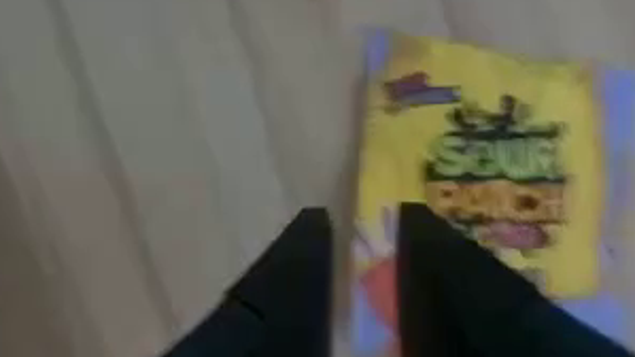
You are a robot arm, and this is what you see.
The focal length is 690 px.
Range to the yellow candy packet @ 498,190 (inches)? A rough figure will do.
7 in.

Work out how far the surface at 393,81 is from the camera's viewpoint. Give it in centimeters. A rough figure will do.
That's 18 cm.

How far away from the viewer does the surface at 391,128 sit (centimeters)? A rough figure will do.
Its depth is about 18 cm.

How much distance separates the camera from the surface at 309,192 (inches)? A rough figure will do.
Maybe 7 in.

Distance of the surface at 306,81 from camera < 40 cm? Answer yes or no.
yes

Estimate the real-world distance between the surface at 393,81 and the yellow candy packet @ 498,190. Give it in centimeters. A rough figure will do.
About 4 cm, straight-line.

